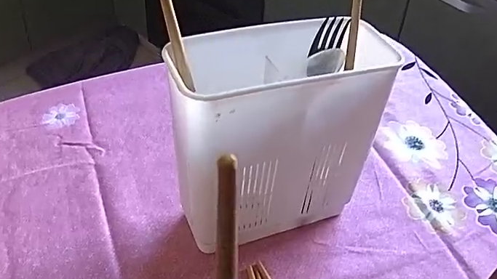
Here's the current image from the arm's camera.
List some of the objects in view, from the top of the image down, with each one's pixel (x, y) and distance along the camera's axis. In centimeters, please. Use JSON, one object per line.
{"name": "black fork", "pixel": [331, 33], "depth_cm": 29.0}
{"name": "metal spoon", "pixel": [329, 61], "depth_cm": 30.6}
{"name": "white plastic basket", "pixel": [301, 144], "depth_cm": 27.8}

